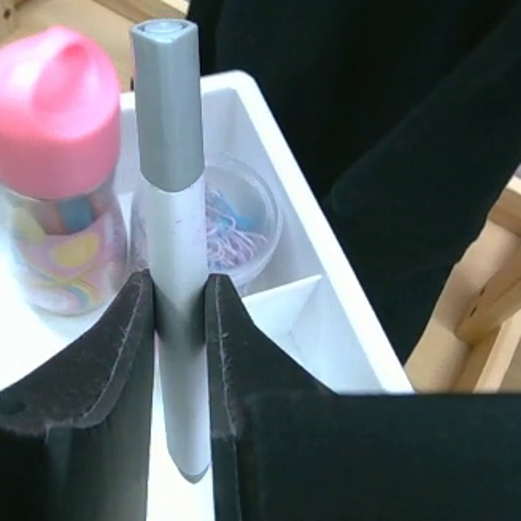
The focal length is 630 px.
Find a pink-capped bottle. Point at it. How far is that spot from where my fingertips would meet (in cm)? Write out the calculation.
Where the fingertips would meet: pixel (182, 289), depth ~ 14.9 cm
Pink-capped bottle: pixel (46, 91), depth ~ 16.8 cm
Forward = object depth - fingertip depth = 16.8 - 14.9 = 1.9 cm
Right of the fingertips ~ -3.7 cm
Down from the fingertips ~ -5.1 cm
Distance = sqrt(forward**2 + right**2 + down**2) = sqrt(1.9**2 + (-3.7)**2 + (-5.1)**2) = 6.6 cm
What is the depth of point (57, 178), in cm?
18.4
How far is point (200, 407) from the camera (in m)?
0.151
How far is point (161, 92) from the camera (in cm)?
10.8
